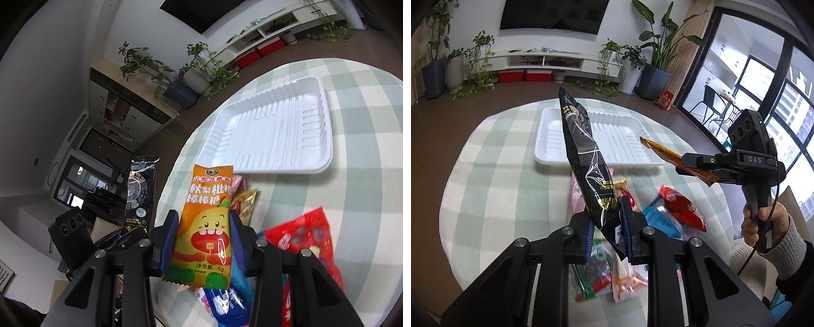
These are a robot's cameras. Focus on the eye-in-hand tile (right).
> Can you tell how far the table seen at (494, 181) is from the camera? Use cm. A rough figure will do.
21 cm or so.
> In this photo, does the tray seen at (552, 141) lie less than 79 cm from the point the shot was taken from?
yes
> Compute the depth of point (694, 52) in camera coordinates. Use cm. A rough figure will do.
I'd estimate 177 cm.
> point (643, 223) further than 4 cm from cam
yes
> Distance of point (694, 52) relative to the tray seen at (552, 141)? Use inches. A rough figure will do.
Roughly 108 in.
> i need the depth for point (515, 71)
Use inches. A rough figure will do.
That's 58 in.
